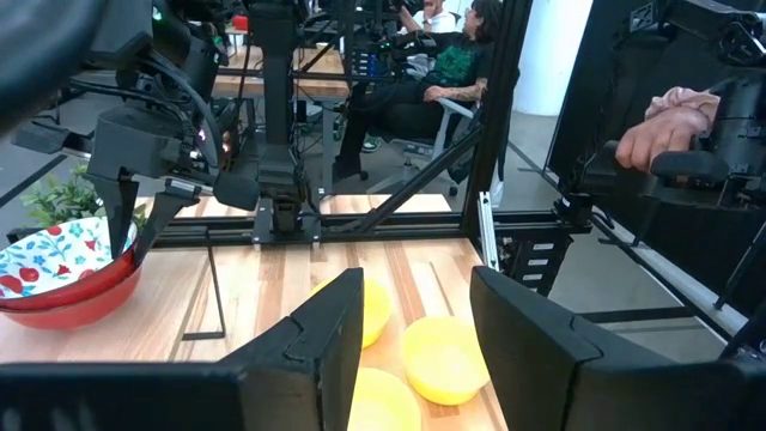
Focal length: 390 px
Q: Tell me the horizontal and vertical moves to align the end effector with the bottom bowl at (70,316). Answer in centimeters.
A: Left 26.6 cm, down 12.5 cm.
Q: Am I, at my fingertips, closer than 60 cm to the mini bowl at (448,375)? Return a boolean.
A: True
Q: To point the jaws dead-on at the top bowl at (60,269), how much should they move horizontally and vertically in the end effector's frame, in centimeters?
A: Left 32.4 cm, down 11.6 cm.
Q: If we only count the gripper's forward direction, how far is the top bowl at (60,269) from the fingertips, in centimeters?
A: Roughly 23.2 cm.
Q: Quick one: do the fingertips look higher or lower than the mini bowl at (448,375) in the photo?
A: Higher.
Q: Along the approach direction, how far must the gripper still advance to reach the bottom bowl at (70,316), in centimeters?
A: Roughly 16.7 cm.
